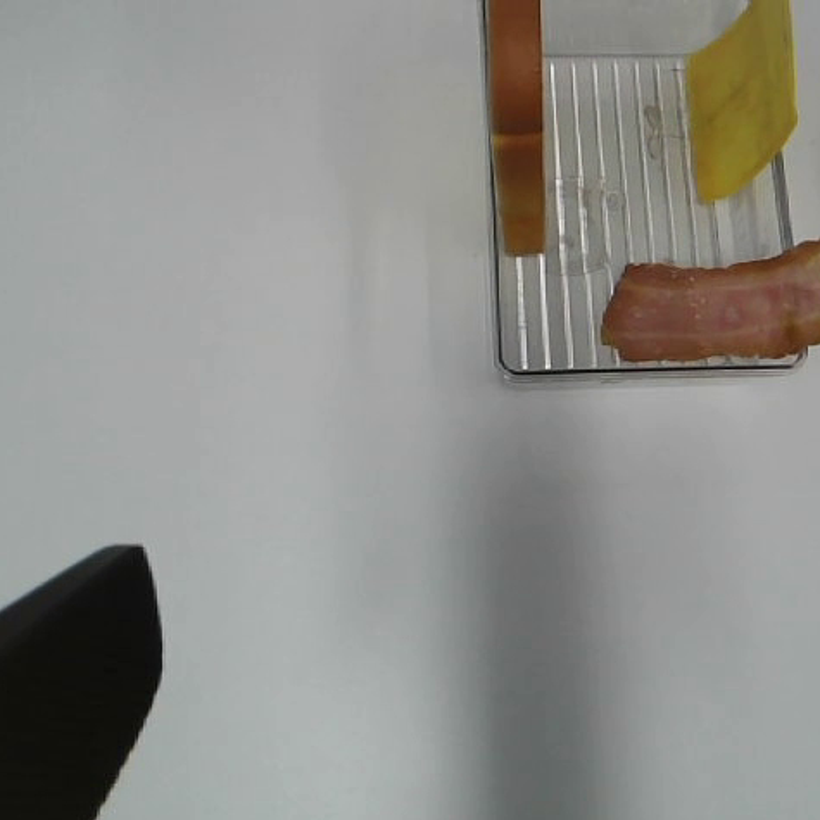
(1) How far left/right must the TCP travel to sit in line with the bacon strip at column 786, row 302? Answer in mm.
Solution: Right: 127 millimetres
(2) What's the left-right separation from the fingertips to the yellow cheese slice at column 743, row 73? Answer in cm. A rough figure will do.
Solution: Right: 12 centimetres
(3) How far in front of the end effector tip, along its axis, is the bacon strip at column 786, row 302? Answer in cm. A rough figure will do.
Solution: Around 25 centimetres
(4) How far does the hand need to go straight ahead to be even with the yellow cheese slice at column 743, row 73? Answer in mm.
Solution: Around 324 millimetres
